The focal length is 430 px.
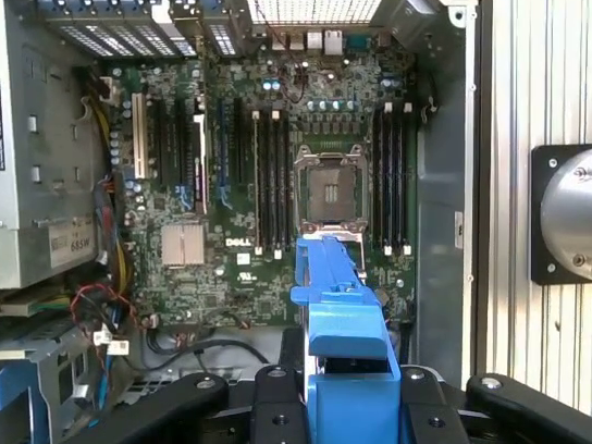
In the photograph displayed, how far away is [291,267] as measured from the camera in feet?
1.545

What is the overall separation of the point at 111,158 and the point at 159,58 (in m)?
0.116

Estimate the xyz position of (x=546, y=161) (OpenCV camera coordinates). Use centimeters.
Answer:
(28.8, -6.9, 49.0)

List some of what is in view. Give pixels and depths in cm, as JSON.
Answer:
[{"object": "motherboard", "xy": [267, 167], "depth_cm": 45.7}, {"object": "disk", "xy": [336, 309], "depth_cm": 12.4}]

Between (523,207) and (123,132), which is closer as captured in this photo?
(123,132)

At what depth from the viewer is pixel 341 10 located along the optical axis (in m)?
0.359

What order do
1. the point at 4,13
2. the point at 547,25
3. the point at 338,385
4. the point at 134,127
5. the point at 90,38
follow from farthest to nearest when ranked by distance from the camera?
1. the point at 547,25
2. the point at 134,127
3. the point at 90,38
4. the point at 4,13
5. the point at 338,385

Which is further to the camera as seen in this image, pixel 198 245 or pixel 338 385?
pixel 198 245

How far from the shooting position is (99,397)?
0.398m

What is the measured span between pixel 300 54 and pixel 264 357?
334 millimetres

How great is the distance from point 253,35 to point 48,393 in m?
0.362

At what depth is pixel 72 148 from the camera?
38.9 centimetres

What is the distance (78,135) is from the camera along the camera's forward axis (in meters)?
0.401

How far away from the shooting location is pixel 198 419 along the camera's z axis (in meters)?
0.103

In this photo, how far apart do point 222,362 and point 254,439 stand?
427mm

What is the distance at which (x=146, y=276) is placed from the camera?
0.470 metres

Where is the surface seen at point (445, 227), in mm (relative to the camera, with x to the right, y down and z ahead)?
(136, 5, 390)

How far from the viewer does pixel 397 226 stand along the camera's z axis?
0.469 metres
